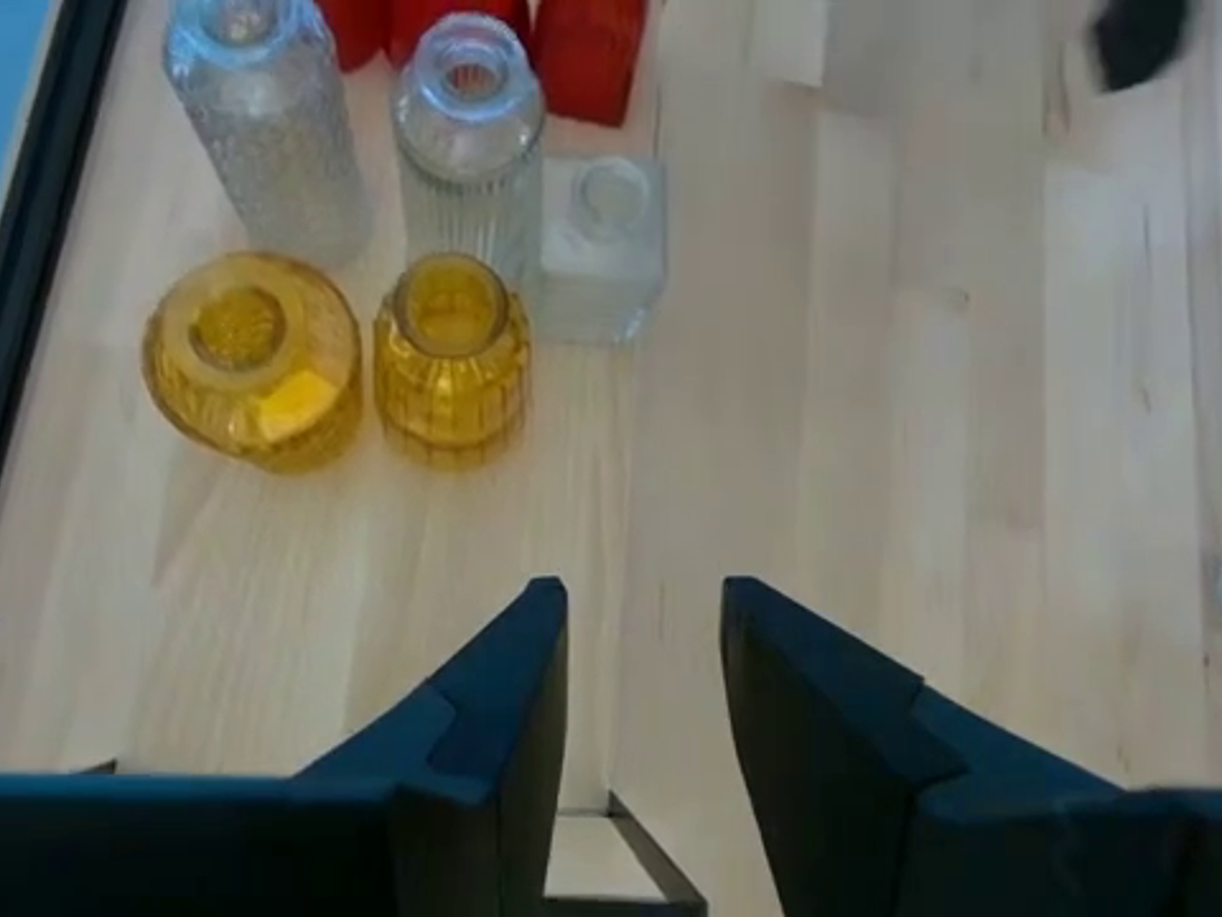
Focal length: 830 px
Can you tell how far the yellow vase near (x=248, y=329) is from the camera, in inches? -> 10.2in, roughly.
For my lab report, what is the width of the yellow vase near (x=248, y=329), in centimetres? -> Somewhere near 6.7cm.
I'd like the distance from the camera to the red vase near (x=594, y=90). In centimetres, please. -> About 38.6cm from the camera.
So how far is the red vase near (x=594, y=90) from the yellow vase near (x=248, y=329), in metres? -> Just about 0.216m.
